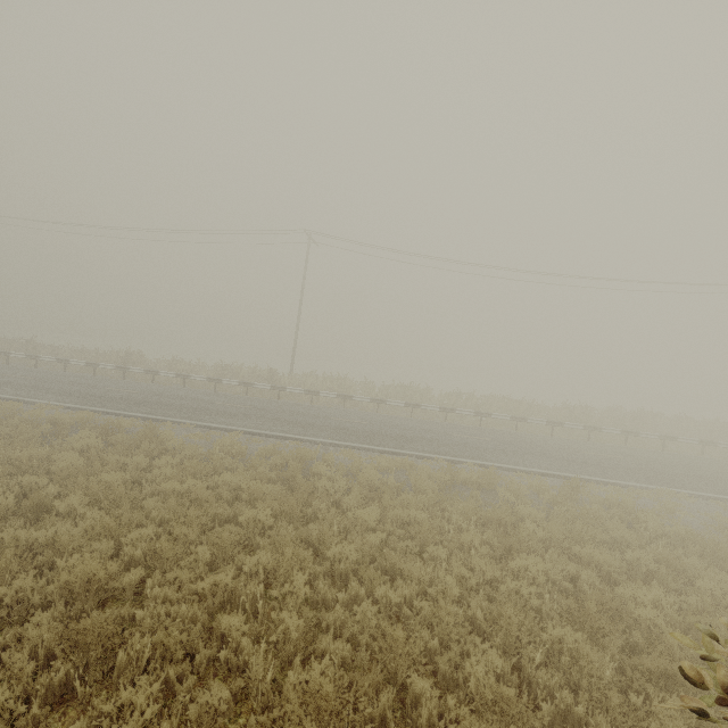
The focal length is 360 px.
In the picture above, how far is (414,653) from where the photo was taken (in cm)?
485

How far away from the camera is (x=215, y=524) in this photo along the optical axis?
25.3 ft

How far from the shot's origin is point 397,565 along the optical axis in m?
6.50

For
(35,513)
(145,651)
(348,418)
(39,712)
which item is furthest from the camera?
(348,418)

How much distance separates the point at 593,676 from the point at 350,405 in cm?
1911

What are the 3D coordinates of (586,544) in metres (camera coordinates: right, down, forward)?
(4.51, 3.65, 7.38)

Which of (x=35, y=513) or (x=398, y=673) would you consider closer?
(x=398, y=673)

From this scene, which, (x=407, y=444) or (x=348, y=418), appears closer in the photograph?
(x=407, y=444)

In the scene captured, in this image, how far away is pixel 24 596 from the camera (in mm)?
4875

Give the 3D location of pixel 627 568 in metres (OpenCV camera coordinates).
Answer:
(5.55, 4.30, 7.67)

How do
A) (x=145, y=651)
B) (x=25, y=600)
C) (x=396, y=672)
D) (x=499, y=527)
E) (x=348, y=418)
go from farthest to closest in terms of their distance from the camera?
(x=348, y=418) → (x=499, y=527) → (x=25, y=600) → (x=396, y=672) → (x=145, y=651)

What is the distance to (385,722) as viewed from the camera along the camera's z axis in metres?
3.95

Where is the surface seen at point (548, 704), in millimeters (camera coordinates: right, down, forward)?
(2156, 3974, 4246)

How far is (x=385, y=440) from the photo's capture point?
586 inches

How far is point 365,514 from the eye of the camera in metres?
7.77

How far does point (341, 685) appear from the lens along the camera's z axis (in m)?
4.35

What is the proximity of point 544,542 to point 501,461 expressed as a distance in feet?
19.1

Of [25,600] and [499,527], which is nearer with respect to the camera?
[25,600]

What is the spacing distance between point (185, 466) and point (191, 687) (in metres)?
5.96

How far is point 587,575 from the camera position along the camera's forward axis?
696 centimetres

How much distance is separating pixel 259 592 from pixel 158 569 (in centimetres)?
174

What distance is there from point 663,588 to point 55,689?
969 cm
